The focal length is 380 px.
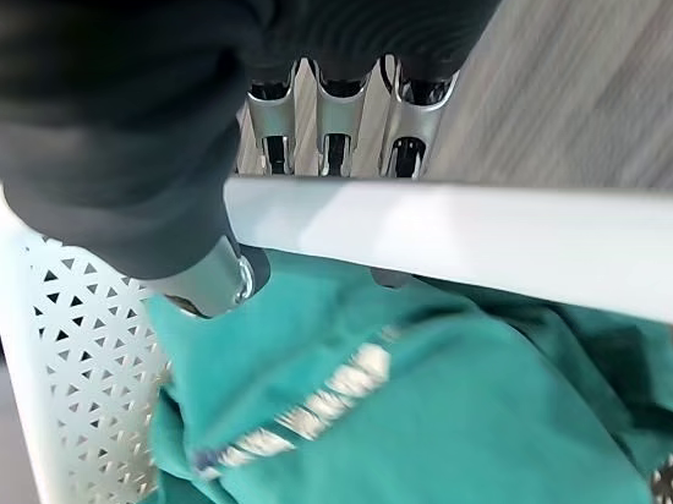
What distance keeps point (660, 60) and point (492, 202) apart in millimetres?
613

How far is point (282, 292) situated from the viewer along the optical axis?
0.460 feet

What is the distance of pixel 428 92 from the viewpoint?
10.4 centimetres

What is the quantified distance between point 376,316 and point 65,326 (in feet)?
0.392

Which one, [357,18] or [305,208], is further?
[305,208]

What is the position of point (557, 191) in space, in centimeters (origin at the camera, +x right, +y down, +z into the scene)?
(4.0, -1.1, 7.5)

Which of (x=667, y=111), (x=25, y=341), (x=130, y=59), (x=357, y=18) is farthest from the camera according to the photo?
(x=667, y=111)

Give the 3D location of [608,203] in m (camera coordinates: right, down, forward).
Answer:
(0.047, -0.008, 0.072)

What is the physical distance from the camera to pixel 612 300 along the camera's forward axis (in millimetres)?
72

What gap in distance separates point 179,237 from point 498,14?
0.712 metres

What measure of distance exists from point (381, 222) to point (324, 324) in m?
0.068

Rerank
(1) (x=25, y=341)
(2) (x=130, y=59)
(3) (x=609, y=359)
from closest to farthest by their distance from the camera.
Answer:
(2) (x=130, y=59)
(1) (x=25, y=341)
(3) (x=609, y=359)

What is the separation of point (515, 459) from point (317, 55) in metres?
0.138

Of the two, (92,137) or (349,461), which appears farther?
(349,461)

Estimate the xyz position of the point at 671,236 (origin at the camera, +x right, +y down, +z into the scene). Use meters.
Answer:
(0.054, -0.002, 0.067)

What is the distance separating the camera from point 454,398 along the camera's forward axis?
0.456ft

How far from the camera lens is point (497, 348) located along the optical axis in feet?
0.462

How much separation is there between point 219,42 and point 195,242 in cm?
4.0

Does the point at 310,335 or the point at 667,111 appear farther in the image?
the point at 667,111

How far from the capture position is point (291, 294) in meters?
0.140

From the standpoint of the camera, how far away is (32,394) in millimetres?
139

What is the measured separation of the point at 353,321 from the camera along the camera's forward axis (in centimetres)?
14.5

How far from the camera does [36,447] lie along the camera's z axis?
0.147m
